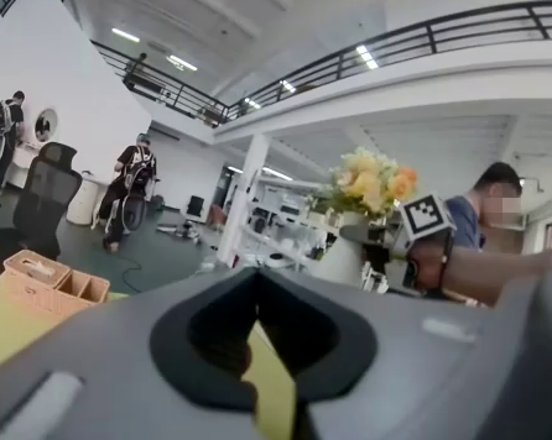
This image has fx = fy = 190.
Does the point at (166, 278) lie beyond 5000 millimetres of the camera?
no
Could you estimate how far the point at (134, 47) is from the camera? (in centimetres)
I'd say 397.9 centimetres.
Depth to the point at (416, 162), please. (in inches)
120.6 inches.
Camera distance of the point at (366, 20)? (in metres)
Maybe 2.918 metres.
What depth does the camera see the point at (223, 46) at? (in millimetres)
Around 4638 millimetres.
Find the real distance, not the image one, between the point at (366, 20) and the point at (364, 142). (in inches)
Looks like 158.7 inches.
